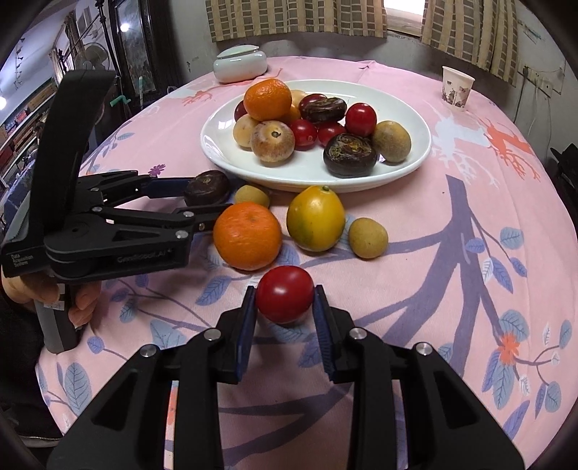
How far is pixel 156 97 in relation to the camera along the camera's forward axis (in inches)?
43.69

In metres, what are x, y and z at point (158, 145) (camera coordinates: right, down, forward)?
(-0.195, -0.139, 0.280)

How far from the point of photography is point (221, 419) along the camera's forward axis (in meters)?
0.091

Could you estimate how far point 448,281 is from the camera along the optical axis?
12.5cm

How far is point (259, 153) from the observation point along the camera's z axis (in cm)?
19.0

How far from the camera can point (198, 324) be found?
5.05 inches

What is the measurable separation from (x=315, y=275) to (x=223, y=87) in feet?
1.597

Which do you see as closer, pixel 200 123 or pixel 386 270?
pixel 386 270

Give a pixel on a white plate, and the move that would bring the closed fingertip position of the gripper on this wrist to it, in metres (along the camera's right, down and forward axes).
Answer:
[415,165], offset (0.101, -0.093, 0.019)

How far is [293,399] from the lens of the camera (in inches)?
3.87

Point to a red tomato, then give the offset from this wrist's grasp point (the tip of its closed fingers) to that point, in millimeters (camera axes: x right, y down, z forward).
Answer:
[285, 294], offset (-2, -9, -24)

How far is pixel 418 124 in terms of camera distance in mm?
198

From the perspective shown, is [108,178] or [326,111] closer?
[108,178]

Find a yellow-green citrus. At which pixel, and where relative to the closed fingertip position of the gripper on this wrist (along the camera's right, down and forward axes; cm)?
(316, 217), offset (1.6, -4.7, -0.1)

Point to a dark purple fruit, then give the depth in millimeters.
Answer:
(206, 187), 178 millimeters

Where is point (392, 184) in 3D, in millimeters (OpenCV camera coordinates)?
(97, -47, 183)

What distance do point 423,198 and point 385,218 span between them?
0.050 m

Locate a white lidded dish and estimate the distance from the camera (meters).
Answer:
(240,63), 0.395 meters

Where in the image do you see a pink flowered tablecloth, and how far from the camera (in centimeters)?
(469, 235), 14.3 centimeters

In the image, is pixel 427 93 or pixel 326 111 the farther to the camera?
pixel 427 93

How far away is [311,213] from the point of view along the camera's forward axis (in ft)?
0.423

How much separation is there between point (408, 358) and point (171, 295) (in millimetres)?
149

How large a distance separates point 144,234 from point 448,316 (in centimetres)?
18.7
